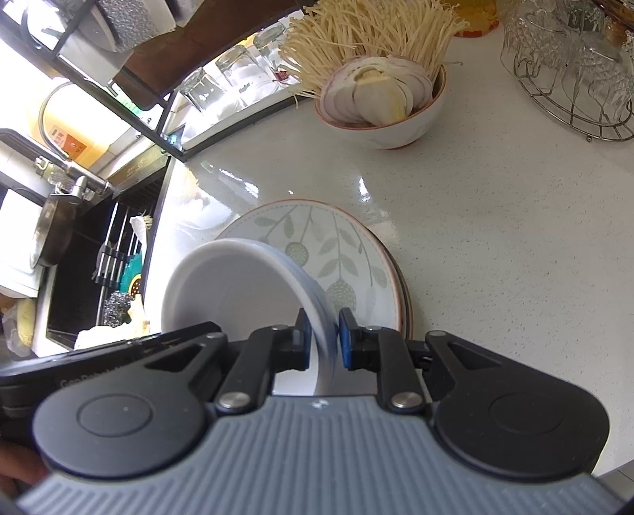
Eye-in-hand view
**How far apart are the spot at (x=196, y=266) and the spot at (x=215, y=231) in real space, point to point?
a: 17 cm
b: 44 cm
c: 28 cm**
a: 17 cm

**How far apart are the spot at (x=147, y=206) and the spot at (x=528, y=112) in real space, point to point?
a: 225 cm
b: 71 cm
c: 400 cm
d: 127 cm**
b: 71 cm

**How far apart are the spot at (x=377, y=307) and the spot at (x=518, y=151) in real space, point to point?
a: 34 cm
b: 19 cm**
b: 19 cm

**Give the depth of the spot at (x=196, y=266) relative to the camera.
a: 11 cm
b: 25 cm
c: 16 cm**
c: 16 cm

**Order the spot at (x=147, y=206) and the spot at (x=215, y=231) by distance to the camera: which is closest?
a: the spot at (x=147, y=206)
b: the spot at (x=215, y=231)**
b: the spot at (x=215, y=231)

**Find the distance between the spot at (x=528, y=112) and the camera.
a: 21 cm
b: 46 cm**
a: 21 cm

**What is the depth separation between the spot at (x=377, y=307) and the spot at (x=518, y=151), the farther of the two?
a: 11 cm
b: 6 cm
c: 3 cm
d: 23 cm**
c: 3 cm

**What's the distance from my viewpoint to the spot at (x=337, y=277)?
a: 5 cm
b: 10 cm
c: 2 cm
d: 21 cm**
d: 21 cm

